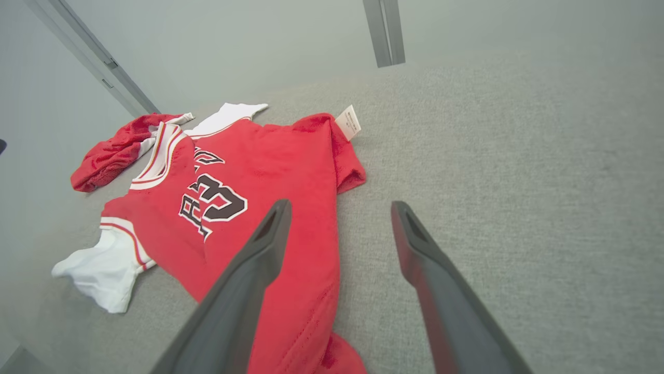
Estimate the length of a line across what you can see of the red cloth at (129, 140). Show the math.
Real size ≈ 20.2 cm
Edges: (73, 188), (160, 114)
Size in the image = √((160 - 73)² + (188 - 114)²) = 114 px
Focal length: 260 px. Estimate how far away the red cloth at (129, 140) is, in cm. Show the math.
Depth = focal length × real size / size in the image = 260 × 20.2 / 114 = 46.1 cm
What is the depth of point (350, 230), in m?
0.206
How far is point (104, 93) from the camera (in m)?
0.867
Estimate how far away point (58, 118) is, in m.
0.759
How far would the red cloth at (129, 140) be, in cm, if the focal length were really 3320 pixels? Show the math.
Depth = focal length × real size / size in the image = 3320 × 20.2 / 114 = 588.3 cm
